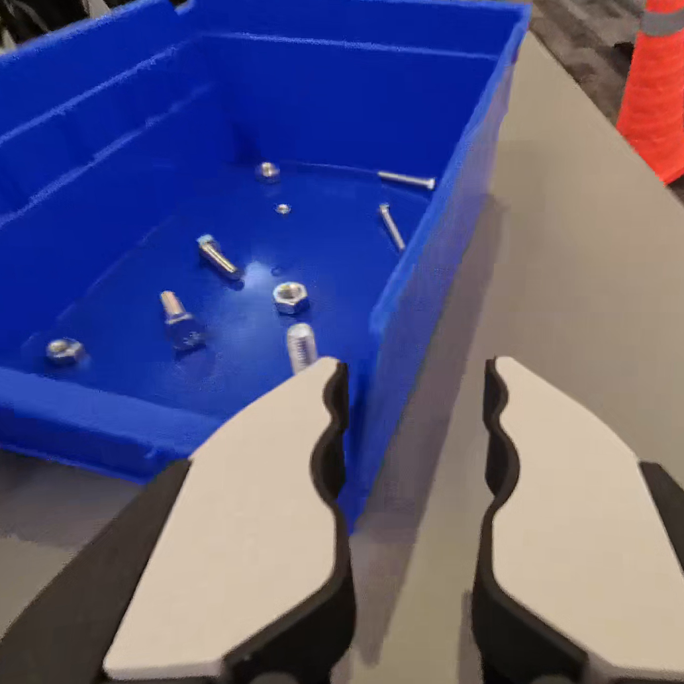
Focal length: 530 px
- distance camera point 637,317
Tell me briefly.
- 26.0 cm from the camera.
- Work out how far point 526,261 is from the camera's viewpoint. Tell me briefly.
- Estimated at 30.5 cm.
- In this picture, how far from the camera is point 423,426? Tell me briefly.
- Close to 22.4 cm.
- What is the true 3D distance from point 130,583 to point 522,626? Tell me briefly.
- About 5.2 cm.
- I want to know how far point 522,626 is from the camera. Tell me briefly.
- Estimated at 6.1 cm.
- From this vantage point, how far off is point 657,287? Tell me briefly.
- I'd say 27.6 cm.
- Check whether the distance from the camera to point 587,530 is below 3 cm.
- no
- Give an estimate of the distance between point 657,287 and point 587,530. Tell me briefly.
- It comes to 25.3 cm.
